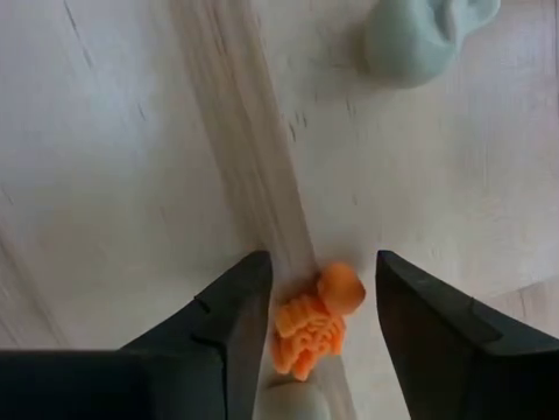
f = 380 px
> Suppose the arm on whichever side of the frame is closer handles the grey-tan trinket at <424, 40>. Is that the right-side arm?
yes
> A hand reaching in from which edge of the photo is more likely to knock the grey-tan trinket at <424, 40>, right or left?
right
